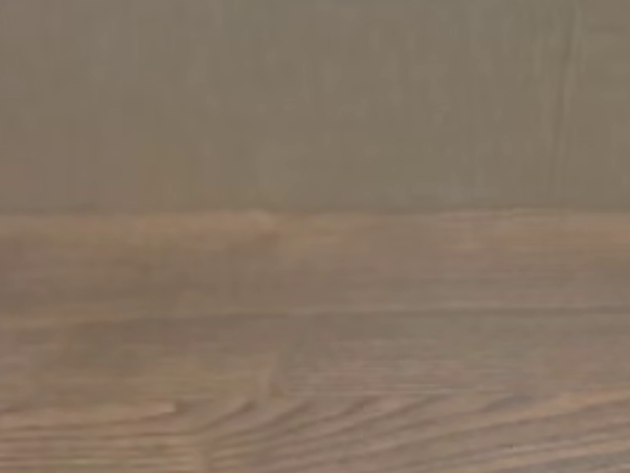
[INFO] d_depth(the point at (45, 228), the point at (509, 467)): 27.6 centimetres
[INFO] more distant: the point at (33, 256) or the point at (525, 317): the point at (33, 256)
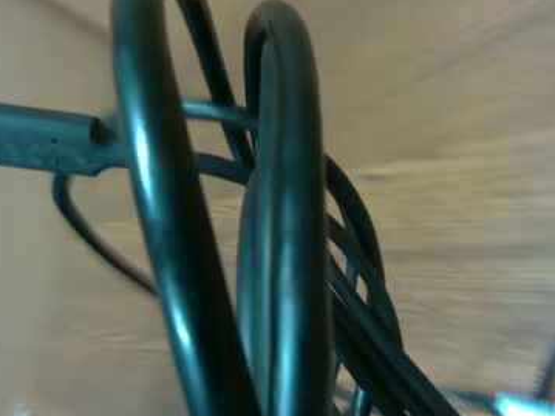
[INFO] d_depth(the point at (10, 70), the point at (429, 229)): 55.0 centimetres
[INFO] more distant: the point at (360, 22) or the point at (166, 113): the point at (360, 22)
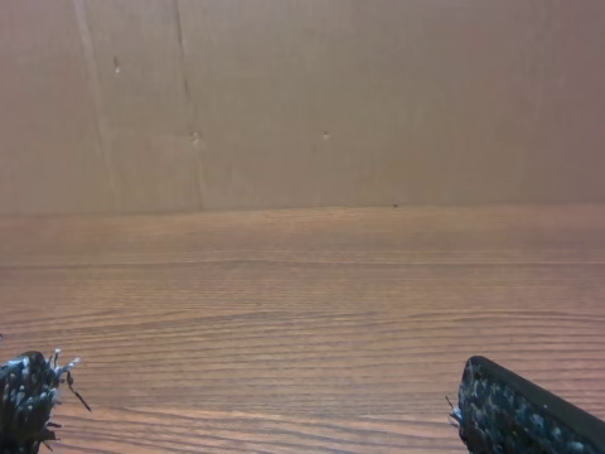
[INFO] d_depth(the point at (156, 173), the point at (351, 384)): 29.4 centimetres
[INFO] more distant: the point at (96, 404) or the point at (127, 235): the point at (127, 235)
